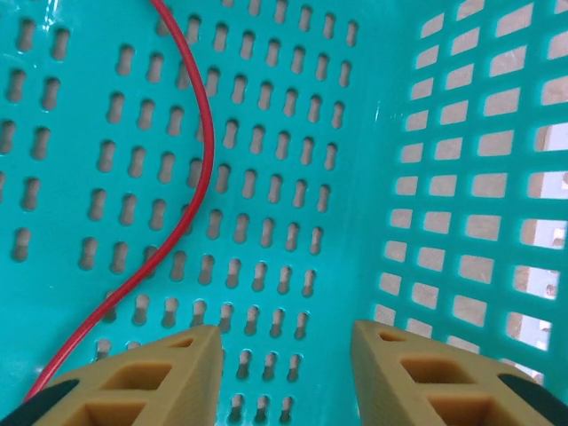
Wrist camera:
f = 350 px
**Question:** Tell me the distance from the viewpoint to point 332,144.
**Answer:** 13.5 centimeters

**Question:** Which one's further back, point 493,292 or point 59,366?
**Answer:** Point 59,366

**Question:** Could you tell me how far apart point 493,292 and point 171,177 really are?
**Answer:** 10.2 centimeters

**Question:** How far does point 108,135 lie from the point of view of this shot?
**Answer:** 11.3 centimeters

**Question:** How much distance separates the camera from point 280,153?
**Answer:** 13.0 centimeters

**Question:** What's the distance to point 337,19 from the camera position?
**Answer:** 13.3 centimeters

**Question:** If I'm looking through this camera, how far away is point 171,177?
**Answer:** 11.9 centimeters

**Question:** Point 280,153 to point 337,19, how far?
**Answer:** 5.7 centimeters

